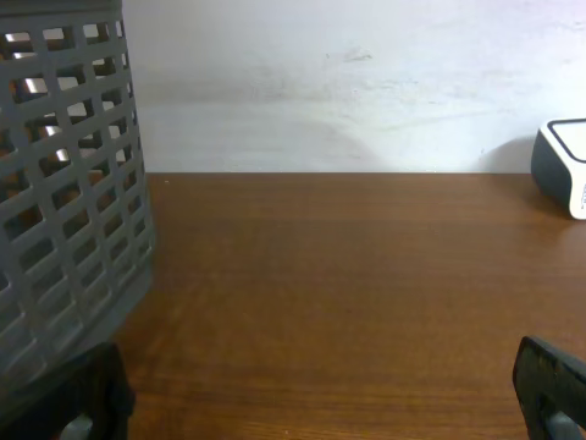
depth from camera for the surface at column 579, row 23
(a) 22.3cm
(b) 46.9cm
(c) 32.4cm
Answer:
(b) 46.9cm
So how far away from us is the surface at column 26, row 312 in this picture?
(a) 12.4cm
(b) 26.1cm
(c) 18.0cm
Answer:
(b) 26.1cm
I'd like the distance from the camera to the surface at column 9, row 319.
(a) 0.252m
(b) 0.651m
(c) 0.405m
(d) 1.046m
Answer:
(a) 0.252m
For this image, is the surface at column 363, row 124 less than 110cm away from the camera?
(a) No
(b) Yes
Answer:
(b) Yes
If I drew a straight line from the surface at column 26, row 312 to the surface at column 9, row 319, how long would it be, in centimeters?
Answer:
1.0cm
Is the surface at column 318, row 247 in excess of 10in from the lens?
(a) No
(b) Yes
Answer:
(b) Yes
